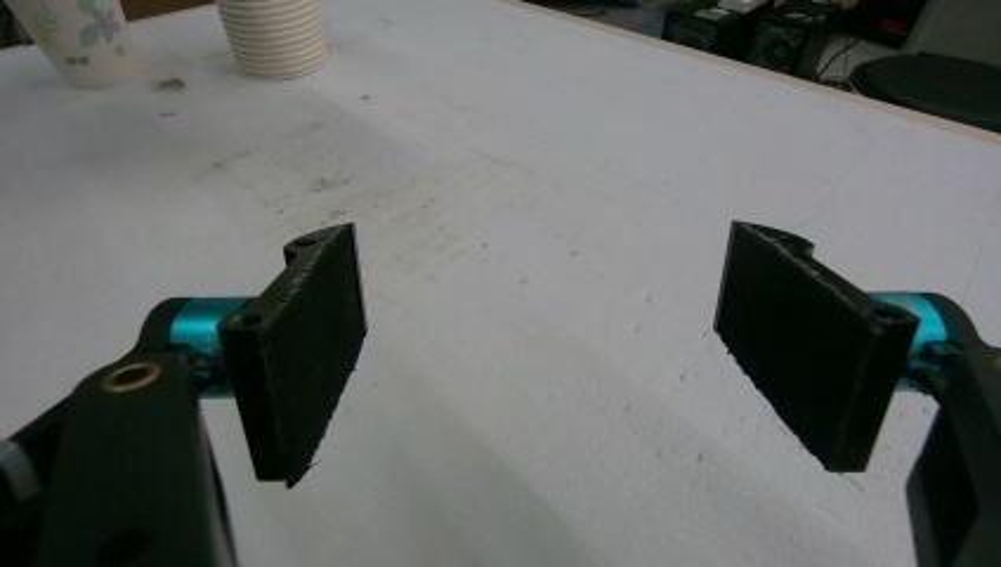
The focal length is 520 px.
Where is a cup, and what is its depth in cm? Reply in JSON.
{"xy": [277, 36], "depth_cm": 38.2}
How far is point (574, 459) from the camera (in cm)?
17.3
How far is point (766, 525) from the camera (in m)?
0.157
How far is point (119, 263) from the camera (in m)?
0.244
